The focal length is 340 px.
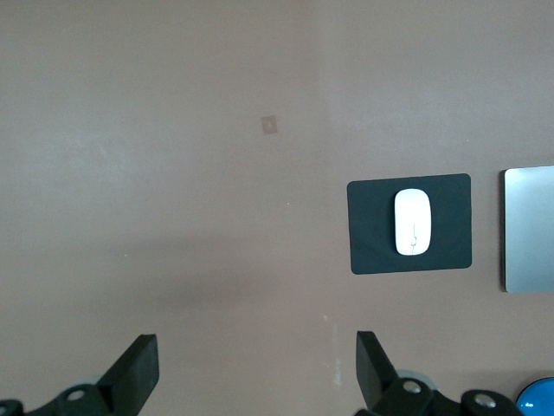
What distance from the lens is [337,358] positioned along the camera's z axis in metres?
0.604

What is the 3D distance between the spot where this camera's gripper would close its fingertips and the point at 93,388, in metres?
0.076

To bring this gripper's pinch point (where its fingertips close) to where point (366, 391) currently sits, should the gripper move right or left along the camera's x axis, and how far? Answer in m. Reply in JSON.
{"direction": "right", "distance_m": 0.045}

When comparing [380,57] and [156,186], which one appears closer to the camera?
[380,57]

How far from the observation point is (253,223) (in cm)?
58.5

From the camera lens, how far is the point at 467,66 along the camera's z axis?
539 mm

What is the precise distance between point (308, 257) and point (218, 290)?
17.2 cm

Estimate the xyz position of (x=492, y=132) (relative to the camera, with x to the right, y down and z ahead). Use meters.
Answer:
(0.352, -0.131, 0.549)

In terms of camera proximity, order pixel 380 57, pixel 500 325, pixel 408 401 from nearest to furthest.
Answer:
pixel 408 401 < pixel 380 57 < pixel 500 325

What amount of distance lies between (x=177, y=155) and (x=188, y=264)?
0.633 feet

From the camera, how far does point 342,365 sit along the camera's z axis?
605 mm

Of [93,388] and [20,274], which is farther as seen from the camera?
[20,274]

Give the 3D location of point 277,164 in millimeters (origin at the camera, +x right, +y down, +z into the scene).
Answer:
(-4, -81, 572)

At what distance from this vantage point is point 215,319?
60.8 cm

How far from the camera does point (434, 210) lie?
0.568 metres

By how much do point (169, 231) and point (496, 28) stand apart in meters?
0.636

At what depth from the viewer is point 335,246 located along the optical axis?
583mm

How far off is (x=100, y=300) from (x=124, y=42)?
0.457 metres

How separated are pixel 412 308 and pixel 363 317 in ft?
0.282

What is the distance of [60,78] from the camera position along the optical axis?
57.3 cm

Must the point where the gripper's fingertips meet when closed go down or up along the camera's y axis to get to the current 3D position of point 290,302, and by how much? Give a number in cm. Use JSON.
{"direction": "down", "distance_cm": 10.0}

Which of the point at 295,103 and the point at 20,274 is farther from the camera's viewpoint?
the point at 20,274

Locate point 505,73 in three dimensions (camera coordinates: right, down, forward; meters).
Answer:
(0.366, -0.224, 0.537)

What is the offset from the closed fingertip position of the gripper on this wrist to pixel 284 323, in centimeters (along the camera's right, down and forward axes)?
(1.9, 13.9, 43.8)

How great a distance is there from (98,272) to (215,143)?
1.048ft

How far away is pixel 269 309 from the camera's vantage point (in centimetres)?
60.0

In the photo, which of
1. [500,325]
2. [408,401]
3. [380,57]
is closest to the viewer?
[408,401]
